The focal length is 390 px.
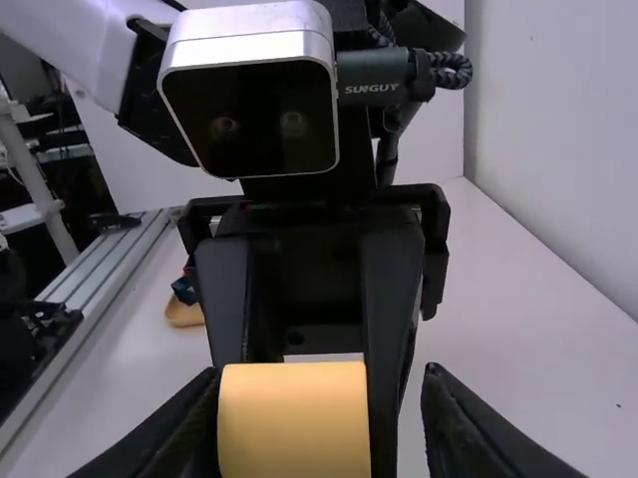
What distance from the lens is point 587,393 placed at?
14.16 inches

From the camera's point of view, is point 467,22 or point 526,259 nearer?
point 526,259

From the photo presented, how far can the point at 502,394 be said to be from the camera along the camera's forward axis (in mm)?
371

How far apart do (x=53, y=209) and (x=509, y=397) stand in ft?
4.06

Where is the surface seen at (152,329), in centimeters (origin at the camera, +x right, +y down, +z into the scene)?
(-23.8, 12.1, 55.1)

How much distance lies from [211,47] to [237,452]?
86 mm

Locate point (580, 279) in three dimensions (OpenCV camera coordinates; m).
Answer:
(0.342, 0.047, 0.508)

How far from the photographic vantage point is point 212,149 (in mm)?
106

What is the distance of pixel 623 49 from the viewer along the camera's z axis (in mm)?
422

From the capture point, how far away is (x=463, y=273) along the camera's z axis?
1.833ft

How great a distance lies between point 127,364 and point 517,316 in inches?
19.09

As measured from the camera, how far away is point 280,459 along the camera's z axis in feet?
0.25

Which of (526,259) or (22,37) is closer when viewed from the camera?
(22,37)

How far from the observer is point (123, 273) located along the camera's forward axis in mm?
666

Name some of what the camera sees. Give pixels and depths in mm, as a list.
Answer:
- block [294,423]: 78 mm

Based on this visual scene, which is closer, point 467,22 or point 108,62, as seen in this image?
point 108,62

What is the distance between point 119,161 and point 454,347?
2.623ft

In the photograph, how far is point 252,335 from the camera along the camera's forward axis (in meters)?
0.11
